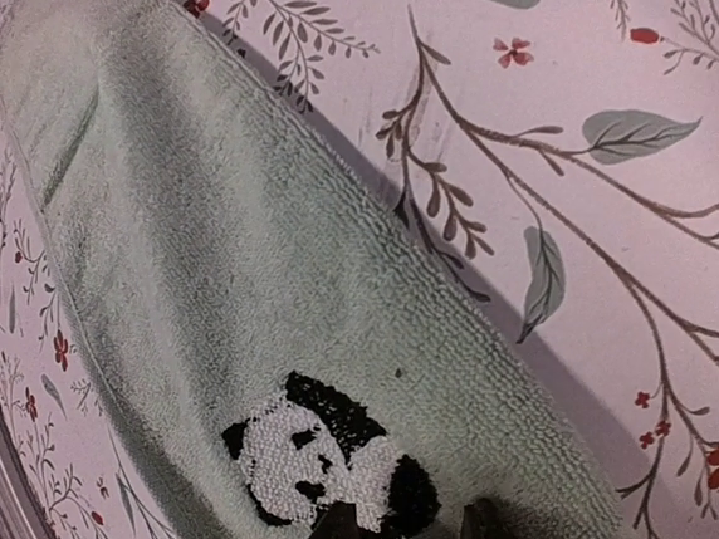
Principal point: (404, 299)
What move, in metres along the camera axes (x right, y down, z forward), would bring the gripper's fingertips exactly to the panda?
(-0.027, -0.011, 0.016)
